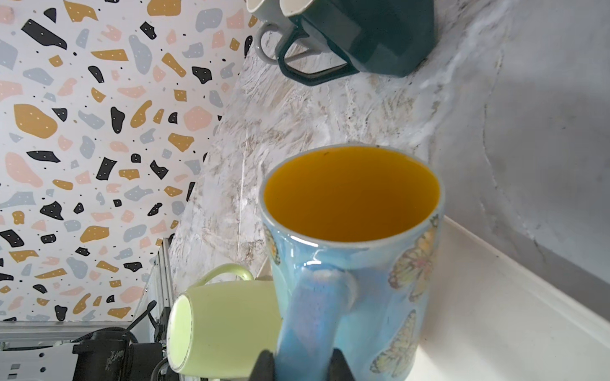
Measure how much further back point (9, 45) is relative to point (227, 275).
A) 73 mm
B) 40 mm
A)
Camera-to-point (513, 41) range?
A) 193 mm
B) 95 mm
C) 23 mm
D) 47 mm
A)
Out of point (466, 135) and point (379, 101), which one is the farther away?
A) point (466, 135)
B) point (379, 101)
B)
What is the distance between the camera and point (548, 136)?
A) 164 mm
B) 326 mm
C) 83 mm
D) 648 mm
A)
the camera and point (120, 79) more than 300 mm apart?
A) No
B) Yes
B)
